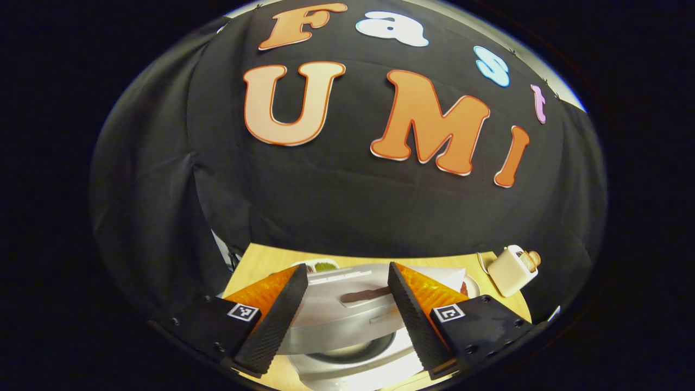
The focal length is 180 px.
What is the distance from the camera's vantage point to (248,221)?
0.693m

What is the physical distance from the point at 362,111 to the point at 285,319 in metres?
0.466

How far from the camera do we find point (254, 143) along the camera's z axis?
18.31 inches

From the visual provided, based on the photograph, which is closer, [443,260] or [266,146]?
[266,146]

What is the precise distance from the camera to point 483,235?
0.628 metres

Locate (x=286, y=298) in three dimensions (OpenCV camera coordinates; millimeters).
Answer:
(-42, 77, 91)

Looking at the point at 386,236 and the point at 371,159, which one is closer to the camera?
the point at 371,159

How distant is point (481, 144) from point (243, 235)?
1084 mm

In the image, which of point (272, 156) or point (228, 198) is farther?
point (228, 198)

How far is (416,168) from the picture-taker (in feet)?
1.543

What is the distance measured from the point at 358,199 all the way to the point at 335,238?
20.3 centimetres

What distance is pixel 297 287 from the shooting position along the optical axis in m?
0.116

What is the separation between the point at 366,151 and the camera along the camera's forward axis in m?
0.449

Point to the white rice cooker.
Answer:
(347, 321)

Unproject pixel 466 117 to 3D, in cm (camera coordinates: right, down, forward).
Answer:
(34.3, -26.5, 37.2)

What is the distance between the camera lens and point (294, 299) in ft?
0.339

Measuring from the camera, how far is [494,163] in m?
0.450

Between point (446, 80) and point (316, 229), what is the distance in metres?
0.698
